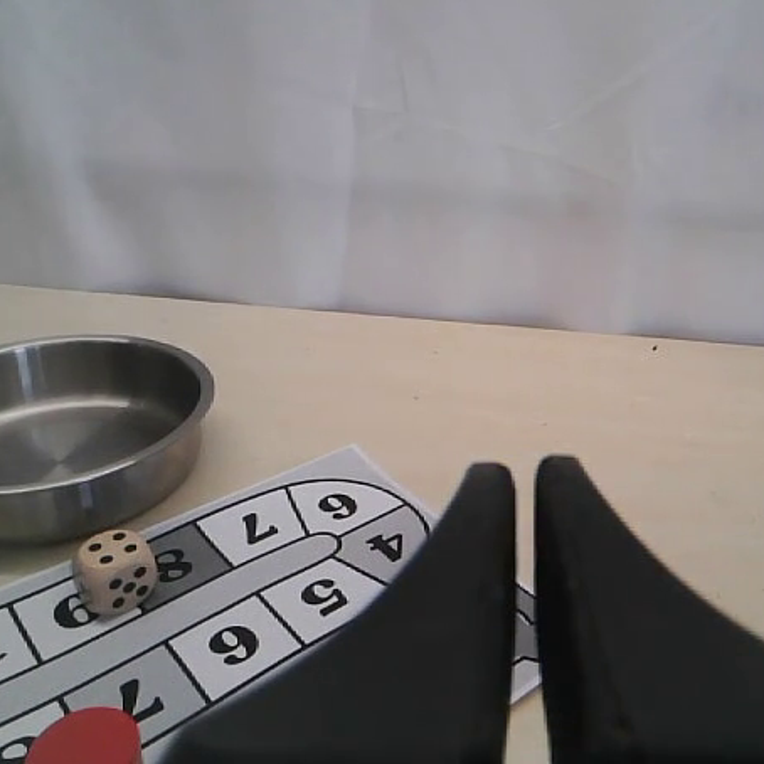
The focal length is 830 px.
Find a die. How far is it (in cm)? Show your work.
Pixel: (113, 561)
Endpoints: (100, 533), (130, 608)
Span in pixels = √((130 - 100)² + (608 - 533)²) = 81 px
Actual span ≈ 3.8 cm
Distance from the camera = focal length · actual span / span in pixels = 830 · 3.8 / 81 = 38.9 cm
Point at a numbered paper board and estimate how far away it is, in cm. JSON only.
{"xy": [270, 566], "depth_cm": 43.2}
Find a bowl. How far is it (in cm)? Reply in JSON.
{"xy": [79, 426], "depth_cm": 53.6}
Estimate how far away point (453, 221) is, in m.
0.70
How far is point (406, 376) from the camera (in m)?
0.63
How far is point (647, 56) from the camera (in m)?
0.63
